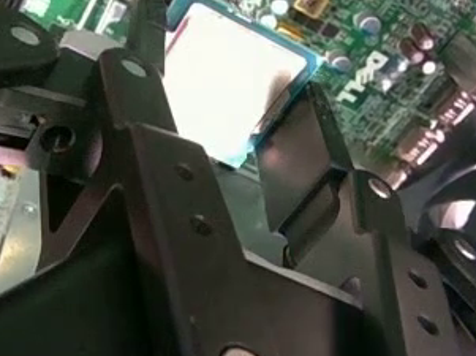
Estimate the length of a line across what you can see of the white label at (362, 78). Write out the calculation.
Physical span ≈ 2.5 cm
Edge pixels: (344, 102), (382, 53)
Span in the image = sqrt((382 - 344)^2 + (102 - 53)^2) = 62 px
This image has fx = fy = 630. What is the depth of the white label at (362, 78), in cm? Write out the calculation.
Depth = focal length * physical span / span in the image = 630 * 2.5 / 62 = 25.4 cm
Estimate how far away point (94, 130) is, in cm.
10.6
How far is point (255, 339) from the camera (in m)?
0.067
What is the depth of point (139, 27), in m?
0.131
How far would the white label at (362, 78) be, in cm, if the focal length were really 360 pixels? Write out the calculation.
Depth = focal length * physical span / span in the image = 360 * 2.5 / 62 = 14.5 cm
